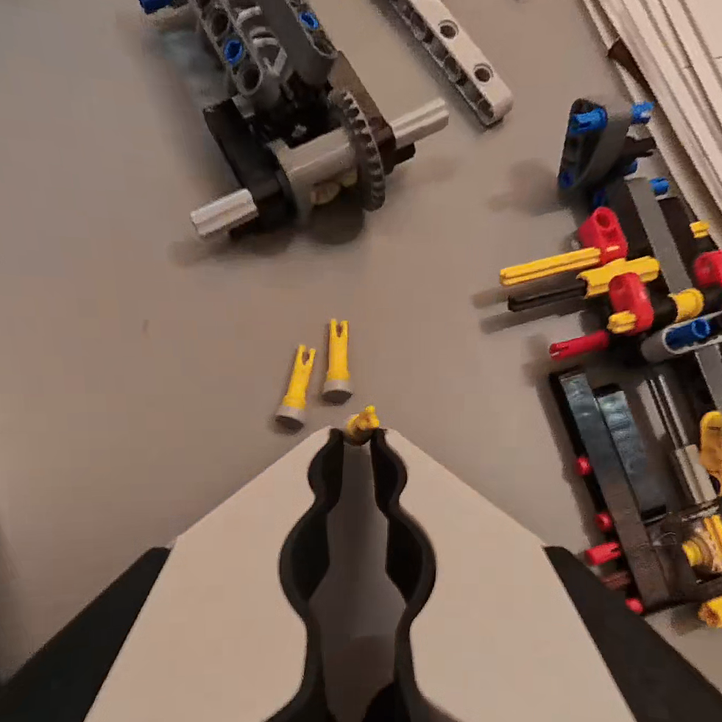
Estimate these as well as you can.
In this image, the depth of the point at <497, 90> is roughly 0.193 metres.
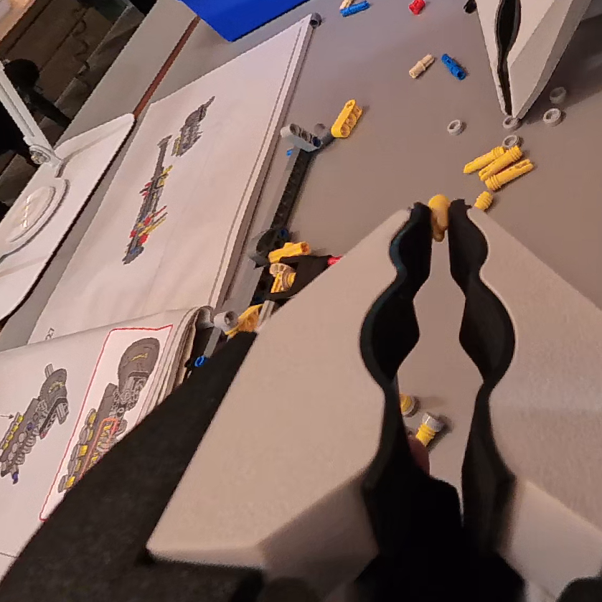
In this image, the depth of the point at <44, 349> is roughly 0.384 metres.
